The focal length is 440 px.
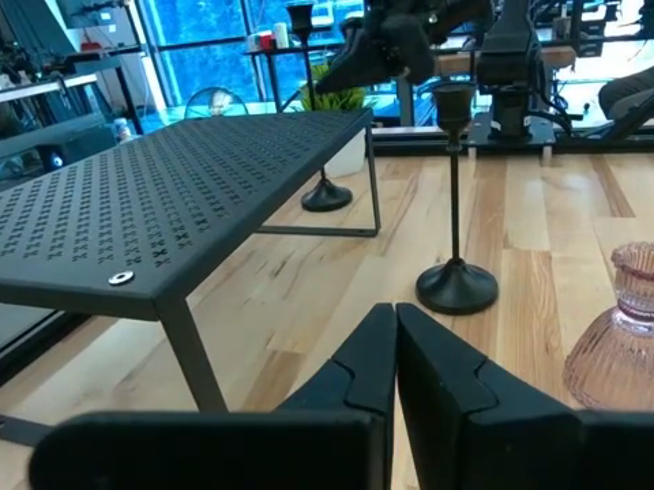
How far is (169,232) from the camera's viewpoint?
228 millimetres

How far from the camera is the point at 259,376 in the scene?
32.6 cm

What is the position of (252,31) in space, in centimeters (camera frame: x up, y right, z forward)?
(176.2, -60.7, 369.8)

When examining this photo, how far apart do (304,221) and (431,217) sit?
0.520 ft

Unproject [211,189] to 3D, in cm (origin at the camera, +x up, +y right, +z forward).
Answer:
(3.4, -7.1, 28.0)

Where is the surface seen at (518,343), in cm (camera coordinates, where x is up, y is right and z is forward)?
(-7.3, 14.1, 31.5)

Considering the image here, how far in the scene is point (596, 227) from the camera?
0.446m

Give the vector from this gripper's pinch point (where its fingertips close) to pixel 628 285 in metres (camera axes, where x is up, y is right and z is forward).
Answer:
(-0.002, 0.148, 0.122)

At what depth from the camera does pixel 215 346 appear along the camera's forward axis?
364 millimetres

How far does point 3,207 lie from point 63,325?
0.508 ft

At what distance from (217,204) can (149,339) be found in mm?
190

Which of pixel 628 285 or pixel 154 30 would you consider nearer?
pixel 628 285

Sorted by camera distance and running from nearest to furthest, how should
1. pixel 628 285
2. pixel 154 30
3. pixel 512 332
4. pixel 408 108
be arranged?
pixel 628 285
pixel 512 332
pixel 408 108
pixel 154 30

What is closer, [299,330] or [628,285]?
[628,285]

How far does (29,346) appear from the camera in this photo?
0.392 metres

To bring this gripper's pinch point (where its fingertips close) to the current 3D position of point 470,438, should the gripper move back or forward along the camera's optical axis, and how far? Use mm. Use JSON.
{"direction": "back", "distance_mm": 55}

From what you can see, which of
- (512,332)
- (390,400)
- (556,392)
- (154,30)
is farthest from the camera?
(154,30)

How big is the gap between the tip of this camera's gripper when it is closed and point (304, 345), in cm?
25.1

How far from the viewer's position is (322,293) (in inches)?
16.24

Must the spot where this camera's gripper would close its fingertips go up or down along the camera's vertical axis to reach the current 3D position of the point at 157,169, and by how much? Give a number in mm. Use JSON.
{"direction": "up", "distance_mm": 77}

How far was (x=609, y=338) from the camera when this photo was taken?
25.3 cm

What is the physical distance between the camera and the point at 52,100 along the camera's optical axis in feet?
11.136

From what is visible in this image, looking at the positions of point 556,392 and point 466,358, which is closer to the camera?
point 466,358

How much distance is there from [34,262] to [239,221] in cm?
9.7

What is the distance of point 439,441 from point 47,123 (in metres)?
4.020

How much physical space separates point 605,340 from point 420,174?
43.5 cm

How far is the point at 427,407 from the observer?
74mm
